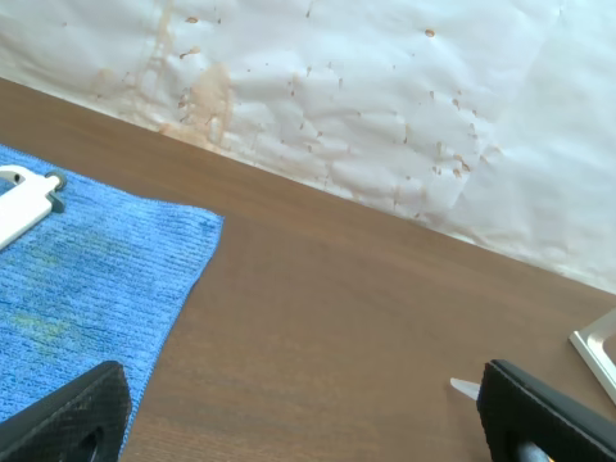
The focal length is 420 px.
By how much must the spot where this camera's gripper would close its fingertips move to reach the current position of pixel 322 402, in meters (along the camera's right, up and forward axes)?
(0.014, -0.090, 0.210)

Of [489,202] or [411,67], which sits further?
[489,202]

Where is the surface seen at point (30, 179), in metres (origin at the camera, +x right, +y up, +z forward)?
(-0.250, 0.047, 0.364)

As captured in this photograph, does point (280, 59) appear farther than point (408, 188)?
No

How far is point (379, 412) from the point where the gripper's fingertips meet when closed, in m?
0.251

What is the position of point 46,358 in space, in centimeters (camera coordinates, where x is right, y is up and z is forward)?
(-16.4, -8.0, 25.3)

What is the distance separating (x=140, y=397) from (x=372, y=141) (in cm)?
45.9

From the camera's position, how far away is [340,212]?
0.590 m

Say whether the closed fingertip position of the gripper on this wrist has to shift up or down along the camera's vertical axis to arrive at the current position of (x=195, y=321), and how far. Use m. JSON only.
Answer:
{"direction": "down", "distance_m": 0.035}

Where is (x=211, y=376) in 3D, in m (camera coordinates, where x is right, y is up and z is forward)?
(-0.068, -0.102, 0.289)

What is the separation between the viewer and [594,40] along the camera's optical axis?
543 millimetres

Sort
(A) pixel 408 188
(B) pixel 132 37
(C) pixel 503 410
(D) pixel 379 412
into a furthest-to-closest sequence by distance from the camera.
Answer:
(A) pixel 408 188, (B) pixel 132 37, (D) pixel 379 412, (C) pixel 503 410

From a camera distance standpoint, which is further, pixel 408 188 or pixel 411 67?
pixel 408 188

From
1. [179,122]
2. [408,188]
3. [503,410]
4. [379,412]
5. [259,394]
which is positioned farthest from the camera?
[408,188]

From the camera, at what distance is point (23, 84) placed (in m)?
0.561

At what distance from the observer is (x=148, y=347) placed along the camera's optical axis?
287 millimetres

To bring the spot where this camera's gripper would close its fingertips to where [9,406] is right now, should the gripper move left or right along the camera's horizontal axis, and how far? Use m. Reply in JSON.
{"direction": "left", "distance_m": 0.162}

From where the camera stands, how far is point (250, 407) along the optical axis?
280mm

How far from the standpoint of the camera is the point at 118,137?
53.2 cm

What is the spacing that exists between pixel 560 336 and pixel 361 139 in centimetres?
36.0

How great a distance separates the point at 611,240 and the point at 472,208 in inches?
9.32

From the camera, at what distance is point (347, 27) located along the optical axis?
533 millimetres

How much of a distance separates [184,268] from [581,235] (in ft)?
2.045

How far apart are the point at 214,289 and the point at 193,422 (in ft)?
0.420

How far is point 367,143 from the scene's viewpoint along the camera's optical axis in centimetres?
60.0

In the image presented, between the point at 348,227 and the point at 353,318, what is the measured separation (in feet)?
0.599

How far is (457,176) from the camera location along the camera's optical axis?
2.042ft
